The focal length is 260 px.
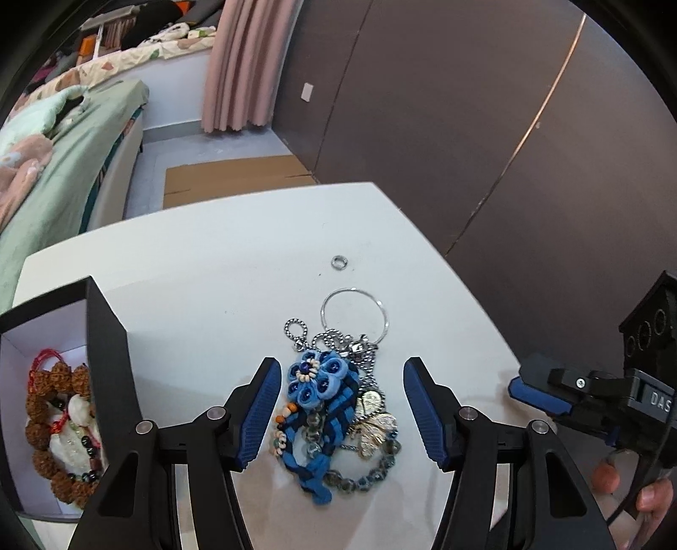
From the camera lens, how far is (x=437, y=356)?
186 mm

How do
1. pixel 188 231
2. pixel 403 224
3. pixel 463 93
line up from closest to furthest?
1. pixel 188 231
2. pixel 403 224
3. pixel 463 93

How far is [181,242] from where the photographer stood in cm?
18.5

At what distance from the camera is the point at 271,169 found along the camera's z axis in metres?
1.094

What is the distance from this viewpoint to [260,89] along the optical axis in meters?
1.080

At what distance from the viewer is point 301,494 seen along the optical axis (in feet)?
0.358

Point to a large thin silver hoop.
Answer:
[354, 313]

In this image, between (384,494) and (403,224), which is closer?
(384,494)

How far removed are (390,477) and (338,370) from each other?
75 mm

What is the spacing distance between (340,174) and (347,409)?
38.04 inches

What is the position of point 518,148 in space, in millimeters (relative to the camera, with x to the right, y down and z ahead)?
(372, -306, 390)

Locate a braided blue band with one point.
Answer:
[315, 470]

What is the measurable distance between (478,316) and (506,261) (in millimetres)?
379

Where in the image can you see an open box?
(26, 339)

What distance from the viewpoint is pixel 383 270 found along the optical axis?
0.739 feet

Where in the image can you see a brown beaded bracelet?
[51, 432]

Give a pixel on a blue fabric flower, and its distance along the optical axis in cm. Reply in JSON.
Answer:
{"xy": [311, 377], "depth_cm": 13.5}

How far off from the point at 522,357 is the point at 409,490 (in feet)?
1.798

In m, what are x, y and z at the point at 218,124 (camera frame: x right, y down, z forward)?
(-0.689, -0.956, 1.121)

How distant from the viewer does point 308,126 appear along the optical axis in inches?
40.95

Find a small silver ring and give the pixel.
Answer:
[339, 261]

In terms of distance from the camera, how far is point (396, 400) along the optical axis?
15.8cm

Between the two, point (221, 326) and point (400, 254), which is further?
point (400, 254)
